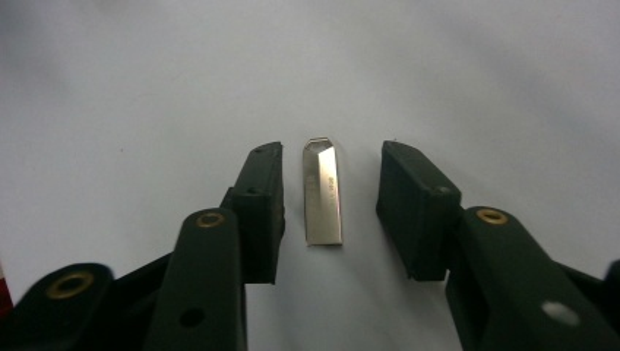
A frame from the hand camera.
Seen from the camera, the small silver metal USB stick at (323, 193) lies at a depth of 11.2 cm.
